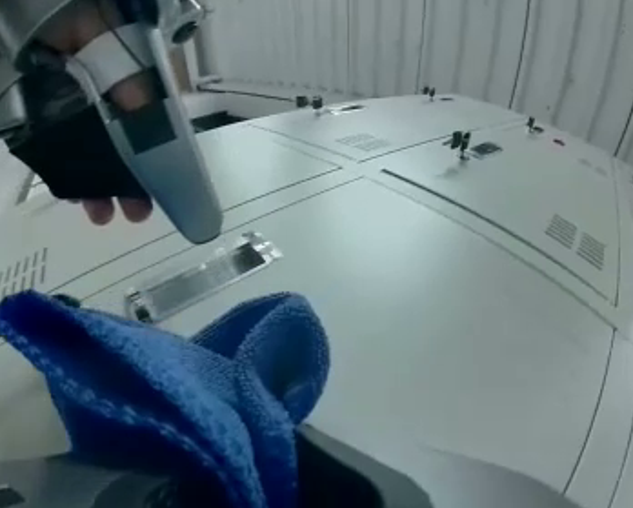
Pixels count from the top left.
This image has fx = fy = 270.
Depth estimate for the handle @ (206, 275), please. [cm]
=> Roughly 17.3 centimeters.
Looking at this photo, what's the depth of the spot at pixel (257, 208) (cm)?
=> Roughly 24.0 centimeters.
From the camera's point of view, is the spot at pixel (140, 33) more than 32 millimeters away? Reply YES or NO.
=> YES.
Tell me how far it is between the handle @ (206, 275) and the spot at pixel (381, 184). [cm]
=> Roughly 19.8 centimeters.
